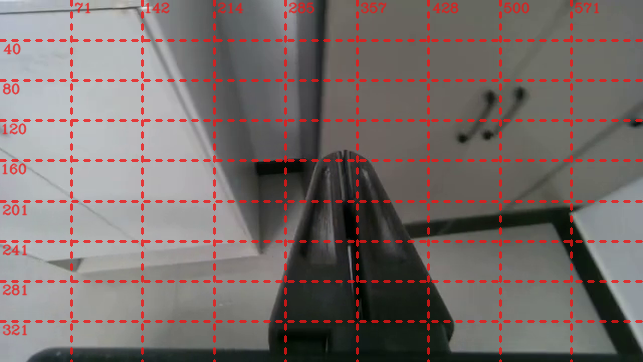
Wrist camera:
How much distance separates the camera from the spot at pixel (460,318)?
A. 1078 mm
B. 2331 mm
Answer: A
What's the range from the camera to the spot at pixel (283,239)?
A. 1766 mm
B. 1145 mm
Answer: B
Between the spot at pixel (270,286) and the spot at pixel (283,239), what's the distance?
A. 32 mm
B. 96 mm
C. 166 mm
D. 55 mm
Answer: C
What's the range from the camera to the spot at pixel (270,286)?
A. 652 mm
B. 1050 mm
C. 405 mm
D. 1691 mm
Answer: B
